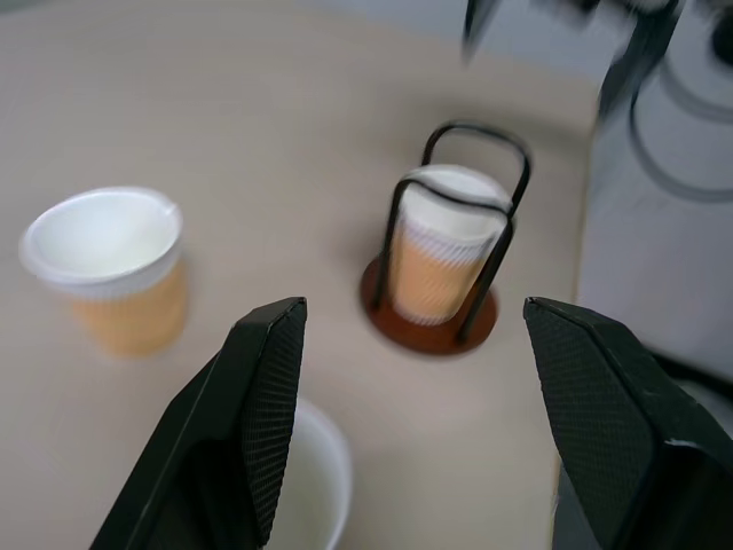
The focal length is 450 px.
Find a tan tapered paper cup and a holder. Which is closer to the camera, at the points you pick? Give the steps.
Tan tapered paper cup: pixel (443, 240), depth ~ 25.2 cm
Holder: pixel (459, 335), depth ~ 30.2 cm
Compare the depths: 25.2 < 30.2
Closer: tan tapered paper cup
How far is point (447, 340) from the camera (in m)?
0.30
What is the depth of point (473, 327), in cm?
31.4
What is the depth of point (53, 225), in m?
0.24
